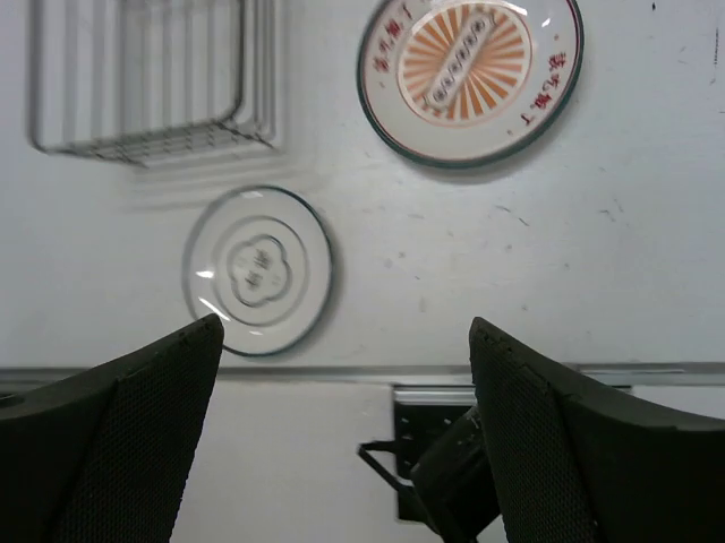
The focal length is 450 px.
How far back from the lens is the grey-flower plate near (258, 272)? About 478 mm.
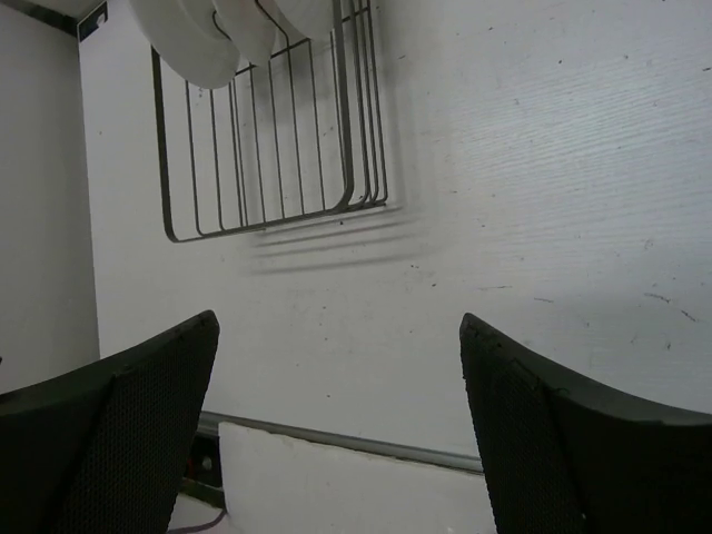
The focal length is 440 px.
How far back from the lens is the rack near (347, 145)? About 383 mm.
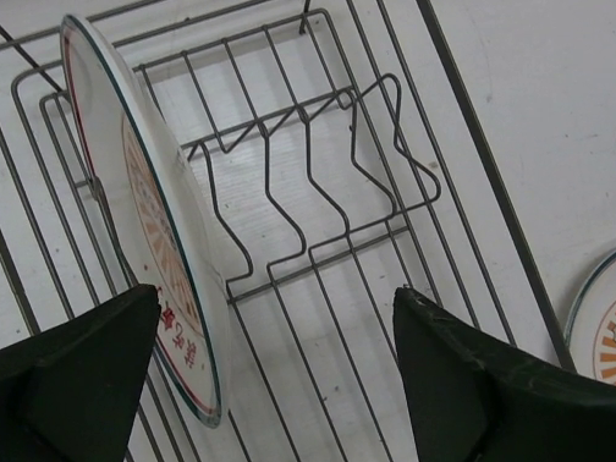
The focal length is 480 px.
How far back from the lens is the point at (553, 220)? About 397 mm.
